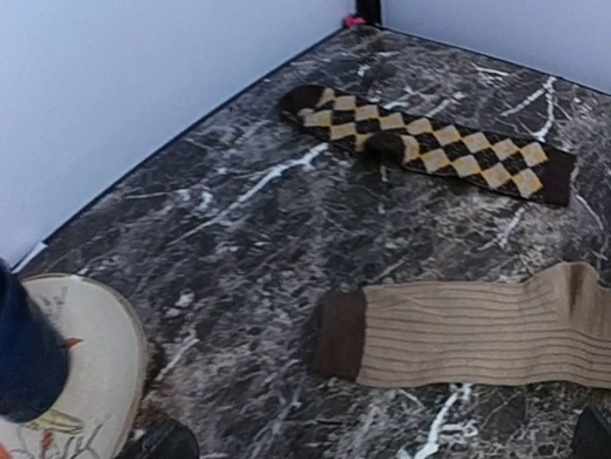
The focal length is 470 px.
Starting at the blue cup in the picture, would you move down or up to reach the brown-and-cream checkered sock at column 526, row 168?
up
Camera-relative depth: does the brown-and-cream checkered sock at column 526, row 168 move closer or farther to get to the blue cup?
closer
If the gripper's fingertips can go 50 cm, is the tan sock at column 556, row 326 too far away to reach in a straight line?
nope
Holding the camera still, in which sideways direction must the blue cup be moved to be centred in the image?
right
